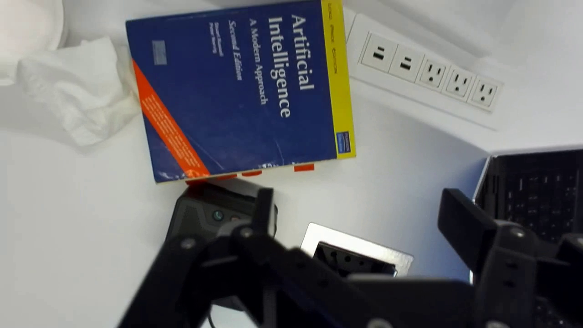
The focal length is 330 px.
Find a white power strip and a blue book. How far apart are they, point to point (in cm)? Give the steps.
White power strip: at (423, 74), depth ~ 44.3 cm
Blue book: at (242, 91), depth ~ 38.6 cm
Offset in the image plane ~ 23.4 cm
Depth offset = 44.3 - 38.6 = 5.7 cm
Straight-line distance = sqrt(offset in the image plane**2 + depth offset**2) = sqrt(23.4**2 + 5.7**2) = 24.1 cm
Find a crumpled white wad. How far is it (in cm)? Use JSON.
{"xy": [86, 91], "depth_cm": 37.2}
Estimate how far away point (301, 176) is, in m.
0.455
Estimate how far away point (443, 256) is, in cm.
49.6
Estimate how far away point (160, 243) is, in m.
0.457
